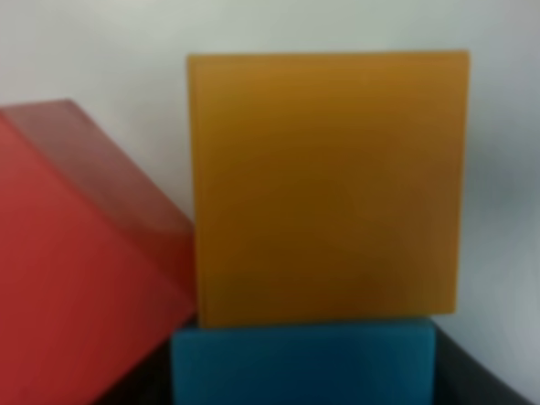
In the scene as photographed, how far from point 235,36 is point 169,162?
32mm

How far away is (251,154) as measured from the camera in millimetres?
80

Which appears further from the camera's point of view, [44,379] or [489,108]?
[489,108]

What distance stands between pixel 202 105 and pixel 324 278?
0.105 feet

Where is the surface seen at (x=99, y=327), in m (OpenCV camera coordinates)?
(-0.029, 0.021, 0.095)

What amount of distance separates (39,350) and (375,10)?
98mm

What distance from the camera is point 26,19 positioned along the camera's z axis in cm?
11.8

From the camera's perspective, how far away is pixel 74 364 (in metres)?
0.096

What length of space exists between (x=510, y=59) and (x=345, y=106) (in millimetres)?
72

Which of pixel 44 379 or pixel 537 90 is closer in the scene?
pixel 44 379

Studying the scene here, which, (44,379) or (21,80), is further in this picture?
(21,80)

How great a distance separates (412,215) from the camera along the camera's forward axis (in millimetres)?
85

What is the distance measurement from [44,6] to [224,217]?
0.230 ft

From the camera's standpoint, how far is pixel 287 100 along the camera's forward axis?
0.258ft

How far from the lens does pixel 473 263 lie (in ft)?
0.474

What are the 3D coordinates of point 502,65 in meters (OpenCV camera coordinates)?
(0.055, -0.032, 0.133)

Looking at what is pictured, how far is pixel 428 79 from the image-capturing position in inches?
3.19

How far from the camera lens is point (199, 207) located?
0.266 ft

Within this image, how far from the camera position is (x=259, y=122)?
3.11 inches

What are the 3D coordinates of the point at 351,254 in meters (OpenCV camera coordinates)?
(0.013, 0.008, 0.086)

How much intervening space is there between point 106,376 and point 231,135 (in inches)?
1.92
